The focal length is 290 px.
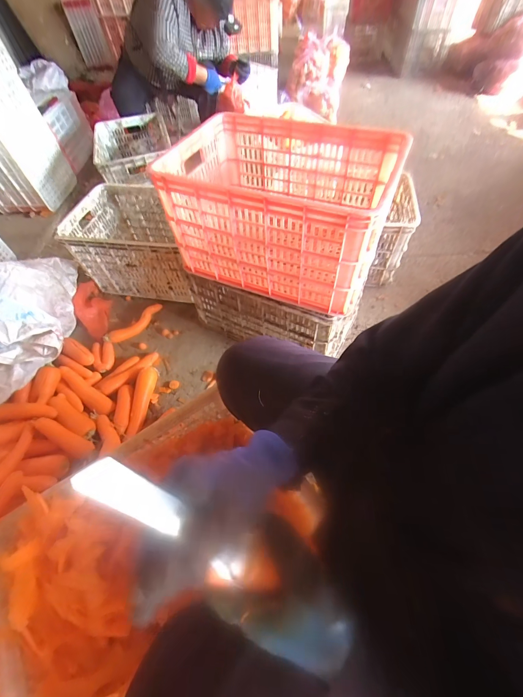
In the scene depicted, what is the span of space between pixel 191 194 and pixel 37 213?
1.836 metres

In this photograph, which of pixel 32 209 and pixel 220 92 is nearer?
pixel 32 209

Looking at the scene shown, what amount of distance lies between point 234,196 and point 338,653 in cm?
66.7

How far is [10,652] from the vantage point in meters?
0.460

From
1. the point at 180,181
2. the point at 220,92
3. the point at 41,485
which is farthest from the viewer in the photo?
the point at 220,92

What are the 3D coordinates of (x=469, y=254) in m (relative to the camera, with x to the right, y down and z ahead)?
(0.992, -0.452, 1.381)

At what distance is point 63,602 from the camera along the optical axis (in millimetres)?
452

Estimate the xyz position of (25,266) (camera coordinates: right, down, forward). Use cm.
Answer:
(-85.3, -29.8, 104.6)

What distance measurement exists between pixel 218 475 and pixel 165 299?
115.0 cm

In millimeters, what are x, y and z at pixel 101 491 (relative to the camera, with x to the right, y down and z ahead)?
(-100, 89, 184)

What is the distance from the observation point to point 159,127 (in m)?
2.079

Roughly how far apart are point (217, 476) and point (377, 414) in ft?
0.640

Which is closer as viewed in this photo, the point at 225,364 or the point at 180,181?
the point at 225,364

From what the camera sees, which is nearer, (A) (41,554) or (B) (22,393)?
(A) (41,554)

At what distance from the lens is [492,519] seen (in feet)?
0.774

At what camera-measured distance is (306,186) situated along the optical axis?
34.00 inches

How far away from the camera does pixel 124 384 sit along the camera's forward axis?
3.230 ft

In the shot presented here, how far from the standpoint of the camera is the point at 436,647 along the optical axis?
21.0cm

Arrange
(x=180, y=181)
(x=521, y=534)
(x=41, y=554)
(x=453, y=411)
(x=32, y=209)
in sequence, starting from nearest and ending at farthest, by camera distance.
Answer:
1. (x=521, y=534)
2. (x=453, y=411)
3. (x=41, y=554)
4. (x=180, y=181)
5. (x=32, y=209)

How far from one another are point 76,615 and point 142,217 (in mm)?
1446

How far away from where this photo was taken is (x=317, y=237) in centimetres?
59.3

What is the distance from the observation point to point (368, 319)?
1.130 metres

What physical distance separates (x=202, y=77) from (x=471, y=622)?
2747mm
